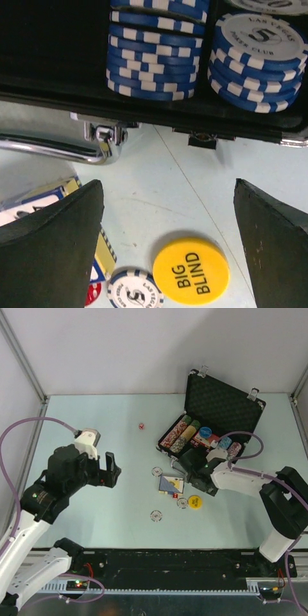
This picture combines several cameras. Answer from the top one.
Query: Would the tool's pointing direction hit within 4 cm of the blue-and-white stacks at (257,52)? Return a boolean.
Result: False
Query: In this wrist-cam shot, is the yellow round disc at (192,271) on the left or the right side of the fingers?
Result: right
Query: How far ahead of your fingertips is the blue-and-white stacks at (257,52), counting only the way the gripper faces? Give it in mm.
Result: 15
